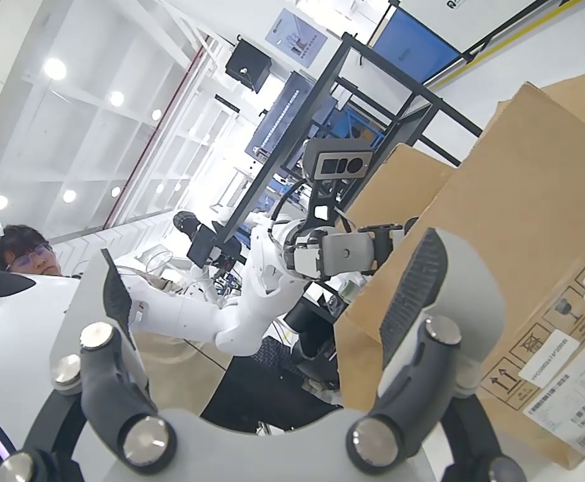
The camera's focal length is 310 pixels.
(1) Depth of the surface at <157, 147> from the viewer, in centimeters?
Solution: Approximately 526.2 cm.
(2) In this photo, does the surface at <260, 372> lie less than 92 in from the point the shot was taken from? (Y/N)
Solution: Y.
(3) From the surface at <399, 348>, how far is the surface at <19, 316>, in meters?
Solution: Looks like 0.463 m.
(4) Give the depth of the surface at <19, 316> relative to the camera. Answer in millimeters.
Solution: Its depth is about 358 mm.
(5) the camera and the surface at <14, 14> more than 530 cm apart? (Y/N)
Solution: N.
